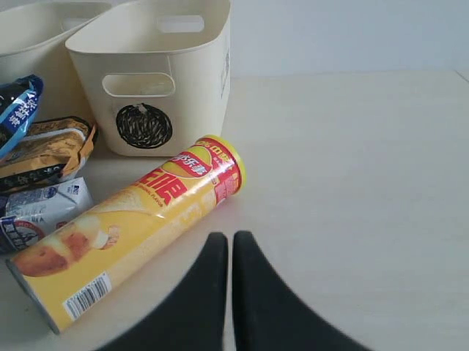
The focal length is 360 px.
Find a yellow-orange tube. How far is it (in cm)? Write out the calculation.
Position in the image: (140, 220)
Opposite edges: (32, 298), (235, 150)
Span in the image = sqrt((235 - 32)**2 + (298 - 150)**2) = 251 px
Actual span ~ 20.7 cm
Depth = focal length * actual span / span in the image = 360 * 20.7 / 251 = 29.7 cm
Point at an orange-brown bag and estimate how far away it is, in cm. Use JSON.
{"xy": [44, 150], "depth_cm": 36.3}
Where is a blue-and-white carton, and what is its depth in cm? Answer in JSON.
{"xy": [40, 212], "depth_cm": 32.7}
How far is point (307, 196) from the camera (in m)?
0.391
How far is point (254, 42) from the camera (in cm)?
62.7
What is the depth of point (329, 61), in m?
0.641
